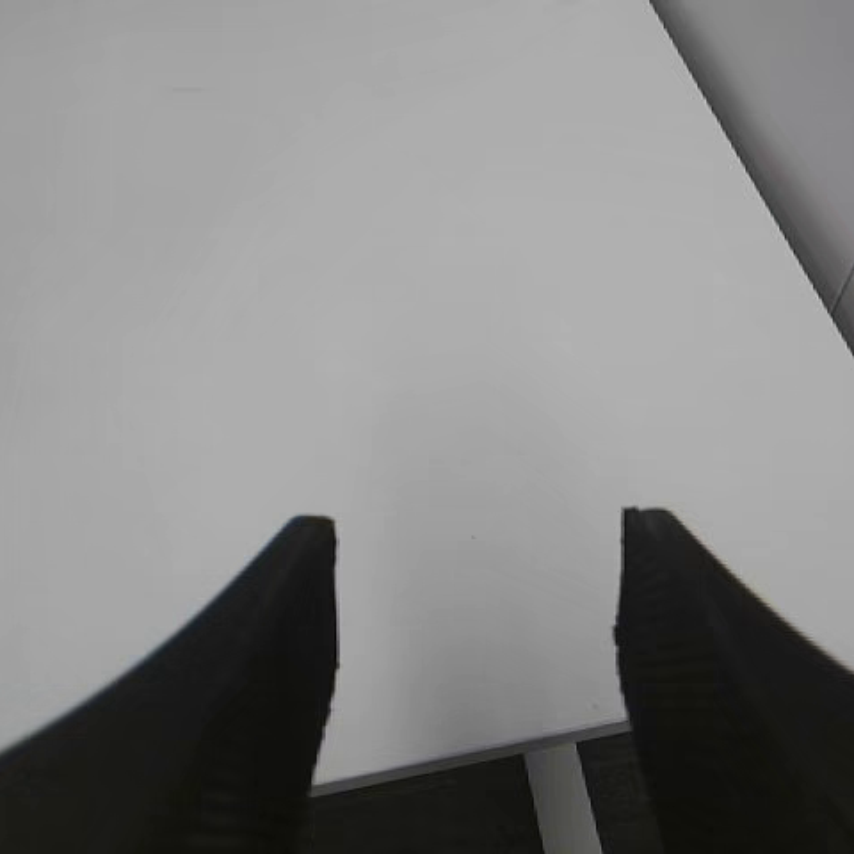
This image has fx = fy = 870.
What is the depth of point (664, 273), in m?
0.469
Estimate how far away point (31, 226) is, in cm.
46.7
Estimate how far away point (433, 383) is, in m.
0.422
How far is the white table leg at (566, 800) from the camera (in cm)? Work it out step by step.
Real size ≈ 6.2 cm
Edge pixels: (536, 808), (587, 796)
Size in pixels = √((587 − 536)² + (808 − 796)²) = 52 px
Depth = focal length × real size ÷ size in pixels = 870 × 6.2 ÷ 52 = 103.7 cm
